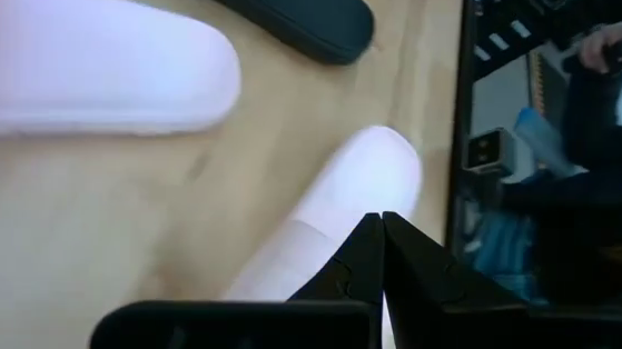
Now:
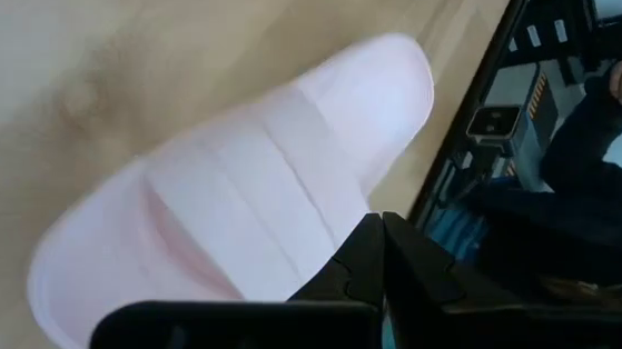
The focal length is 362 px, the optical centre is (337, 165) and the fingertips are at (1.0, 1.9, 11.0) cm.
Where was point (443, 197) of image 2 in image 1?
[470, 225]
